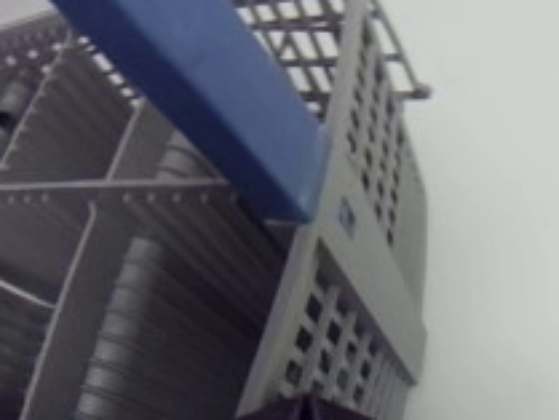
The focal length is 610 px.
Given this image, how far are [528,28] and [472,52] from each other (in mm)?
32

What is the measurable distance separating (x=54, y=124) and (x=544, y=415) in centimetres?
21.0

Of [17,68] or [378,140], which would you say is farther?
[17,68]

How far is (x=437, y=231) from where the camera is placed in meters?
0.23

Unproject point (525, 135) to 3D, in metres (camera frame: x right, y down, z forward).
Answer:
(0.102, -0.032, 0.239)

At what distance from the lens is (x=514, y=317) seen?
0.20 metres

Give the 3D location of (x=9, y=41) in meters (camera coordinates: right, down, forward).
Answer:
(-0.112, -0.071, 0.228)

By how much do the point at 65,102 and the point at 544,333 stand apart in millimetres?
201

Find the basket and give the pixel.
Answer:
[124,228]

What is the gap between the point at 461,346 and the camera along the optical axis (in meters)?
0.20

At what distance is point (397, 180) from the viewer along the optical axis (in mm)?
187

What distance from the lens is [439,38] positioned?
28.4 centimetres

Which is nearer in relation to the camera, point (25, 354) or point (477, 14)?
point (25, 354)

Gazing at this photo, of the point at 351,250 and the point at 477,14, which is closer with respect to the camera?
the point at 351,250

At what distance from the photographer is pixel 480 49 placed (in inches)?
10.66

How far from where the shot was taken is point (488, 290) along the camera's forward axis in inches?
8.34

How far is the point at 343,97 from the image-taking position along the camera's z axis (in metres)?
0.14

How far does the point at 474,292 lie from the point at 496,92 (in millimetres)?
96
